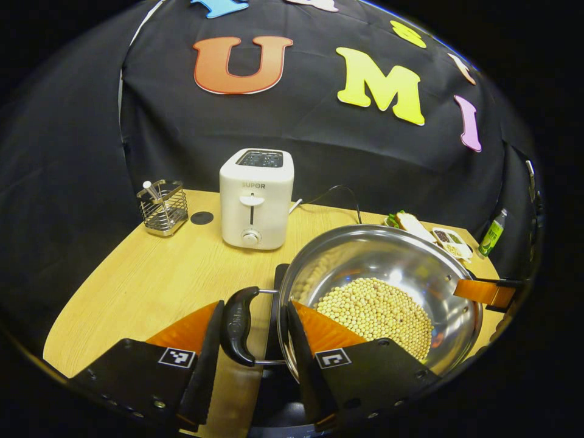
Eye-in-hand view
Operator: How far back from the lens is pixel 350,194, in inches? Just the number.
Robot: 25.5
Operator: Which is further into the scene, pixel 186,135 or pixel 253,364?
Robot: pixel 186,135
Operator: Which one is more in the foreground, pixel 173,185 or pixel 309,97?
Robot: pixel 173,185
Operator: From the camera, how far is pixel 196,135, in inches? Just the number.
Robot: 18.9
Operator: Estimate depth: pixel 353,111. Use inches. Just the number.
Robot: 20.2
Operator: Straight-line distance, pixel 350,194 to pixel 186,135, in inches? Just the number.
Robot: 22.5
